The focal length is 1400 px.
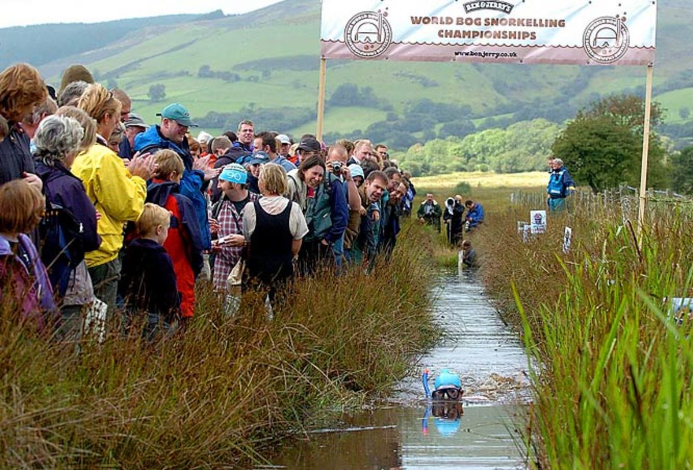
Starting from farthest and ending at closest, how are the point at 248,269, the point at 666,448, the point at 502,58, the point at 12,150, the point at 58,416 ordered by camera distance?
the point at 502,58 > the point at 248,269 > the point at 12,150 > the point at 58,416 > the point at 666,448

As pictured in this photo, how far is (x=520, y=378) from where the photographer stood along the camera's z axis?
30.6 ft

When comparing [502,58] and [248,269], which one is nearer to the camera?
[248,269]

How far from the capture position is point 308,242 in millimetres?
11633

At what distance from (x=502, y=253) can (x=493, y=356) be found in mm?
7144

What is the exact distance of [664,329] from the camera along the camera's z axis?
238 inches

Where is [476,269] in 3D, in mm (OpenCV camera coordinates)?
(2296, 614, 24734)

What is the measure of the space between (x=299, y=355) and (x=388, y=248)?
601 cm

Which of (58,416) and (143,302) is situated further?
(143,302)

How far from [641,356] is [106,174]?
10.4 ft

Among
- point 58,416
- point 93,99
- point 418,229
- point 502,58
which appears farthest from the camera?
point 418,229

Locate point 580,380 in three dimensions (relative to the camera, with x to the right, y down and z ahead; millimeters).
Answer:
(849, 525, 5062)

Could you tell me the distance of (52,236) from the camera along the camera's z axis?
685 cm

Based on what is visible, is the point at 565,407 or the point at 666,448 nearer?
the point at 666,448

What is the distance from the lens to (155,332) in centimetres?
775

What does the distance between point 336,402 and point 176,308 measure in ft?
4.71

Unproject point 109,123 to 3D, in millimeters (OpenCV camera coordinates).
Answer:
(-1388, -653, 8180)

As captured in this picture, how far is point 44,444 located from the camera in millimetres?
5172

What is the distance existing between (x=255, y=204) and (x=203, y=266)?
0.69 meters

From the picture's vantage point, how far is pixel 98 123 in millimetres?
8148

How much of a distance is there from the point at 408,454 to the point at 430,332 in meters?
5.13

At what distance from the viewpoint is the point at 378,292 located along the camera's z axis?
11211 millimetres

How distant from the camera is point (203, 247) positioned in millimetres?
8680
